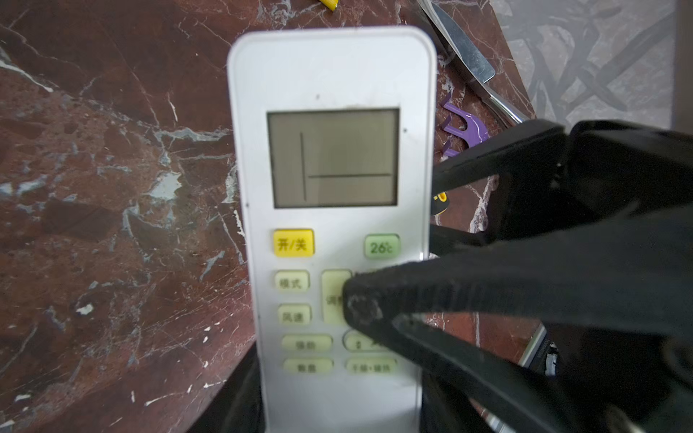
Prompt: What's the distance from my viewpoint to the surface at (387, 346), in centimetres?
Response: 6.7

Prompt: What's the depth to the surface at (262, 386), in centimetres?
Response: 8.2

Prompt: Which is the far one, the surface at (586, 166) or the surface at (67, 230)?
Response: surface at (67, 230)

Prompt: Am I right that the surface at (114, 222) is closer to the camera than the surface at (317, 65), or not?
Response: No.

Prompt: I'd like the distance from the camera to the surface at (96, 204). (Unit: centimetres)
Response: 14.7

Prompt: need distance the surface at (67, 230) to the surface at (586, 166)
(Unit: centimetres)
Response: 24.9

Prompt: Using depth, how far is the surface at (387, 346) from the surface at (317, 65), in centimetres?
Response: 7.3

